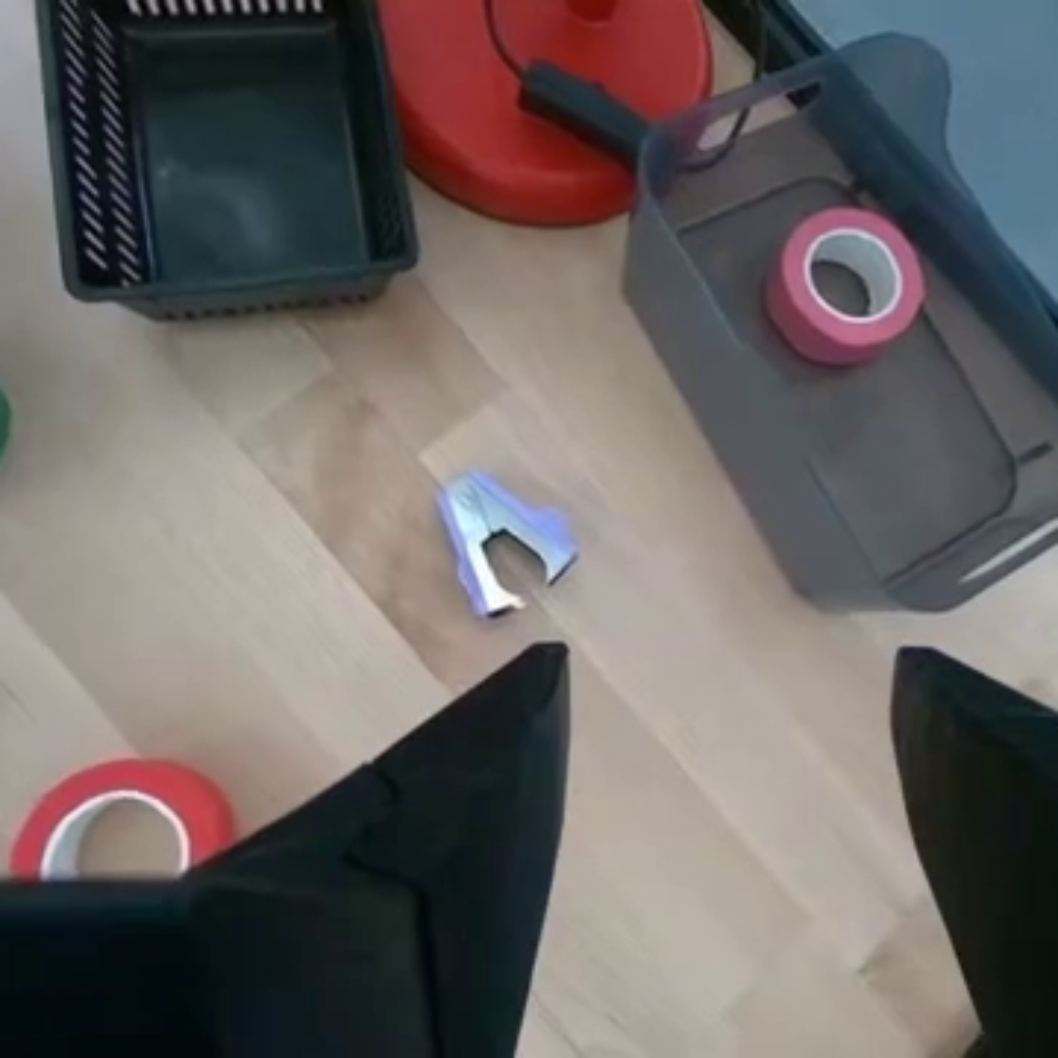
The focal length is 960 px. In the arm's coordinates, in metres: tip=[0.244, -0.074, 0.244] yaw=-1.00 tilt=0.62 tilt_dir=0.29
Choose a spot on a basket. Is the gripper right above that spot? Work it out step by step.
Basket: at (233, 210)
Going straight down, the gripper lands at: (549, 729)
Offset right in the image ≈ -0.130 m
Offset up in the image ≈ 0.200 m
Image right, in the arm's axes = (cos(yaw), sin(yaw)) = (cos(-1.00), sin(-1.00)) = (0.540, -0.841)
Image up, in the arm's axes = (-sin(yaw), cos(yaw)) = (0.841, 0.540)
Move = offset right * image right + offset up * image up = -0.130 * (0.540, -0.841) + 0.200 * (0.841, 0.540) = (0.098, 0.217) m
Target = tip + move = (0.244, -0.074) + (0.098, 0.217) = (0.342, 0.143) m
Length of the move = sqrt(0.098^2 + 0.217^2) = 0.238 m
Lined up (within 0.02 m)? 0.238 >= 0.02, so no
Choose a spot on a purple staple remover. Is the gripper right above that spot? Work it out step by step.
Purple staple remover: at (483, 512)
Going straight down, the gripper lands at: (549, 729)
Offset right in the image ≈ -0.028 m
Offset up in the image ≈ 0.080 m
Image right, in the arm's axes = (cos(yaw), sin(yaw)) = (cos(-1.00), sin(-1.00)) = (0.540, -0.841)
Image up, in the arm's axes = (-sin(yaw), cos(yaw)) = (0.841, 0.540)
Move = offset right * image right + offset up * image up = -0.028 * (0.540, -0.841) + 0.080 * (0.841, 0.540) = (0.052, 0.067) m
Target = tip + move = (0.244, -0.074) + (0.052, 0.067) = (0.296, -0.007) m
Length of the move = sqrt(0.052^2 + 0.067^2) = 0.085 m
Lined up (within 0.02 m)? 0.085 >= 0.02, so no
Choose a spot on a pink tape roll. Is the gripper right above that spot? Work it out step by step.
Pink tape roll: at (847, 236)
Going straight down, the gripper lands at: (549, 729)
Offset right in the image ≈ 0.118 m
Offset up in the image ≈ 0.204 m
Image right, in the arm's axes = (cos(yaw), sin(yaw)) = (cos(-1.00), sin(-1.00)) = (0.540, -0.841)
Image up, in the arm's axes = (-sin(yaw), cos(yaw)) = (0.841, 0.540)
Move = offset right * image right + offset up * image up = 0.118 * (0.540, -0.841) + 0.204 * (0.841, 0.540) = (0.235, 0.011) m
Target = tip + move = (0.244, -0.074) + (0.235, 0.011) = (0.479, -0.063) m
Length of the move = sqrt(0.235^2 + 0.011^2) = 0.235 m
Lined up (within 0.02 m)? 0.235 >= 0.02, so no
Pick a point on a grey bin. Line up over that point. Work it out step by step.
Grey bin: at (921, 465)
Going straight down, the gripper lands at: (549, 729)
Offset right in the image ≈ 0.160 m
Offset up in the image ≈ 0.114 m
Image right, in the arm's axes = (cos(yaw), sin(yaw)) = (cos(-1.00), sin(-1.00)) = (0.540, -0.841)
Image up, in the arm's axes = (-sin(yaw), cos(yaw)) = (0.841, 0.540)
Move = offset right * image right + offset up * image up = 0.160 * (0.540, -0.841) + 0.114 * (0.841, 0.540) = (0.182, -0.073) m
Target = tip + move = (0.244, -0.074) + (0.182, -0.073) = (0.426, -0.147) m
Length of the move = sqrt(0.182^2 + (-0.073)^2) = 0.196 m
Lined up before moving (within 0.02 m)? 0.196 >= 0.02, so no
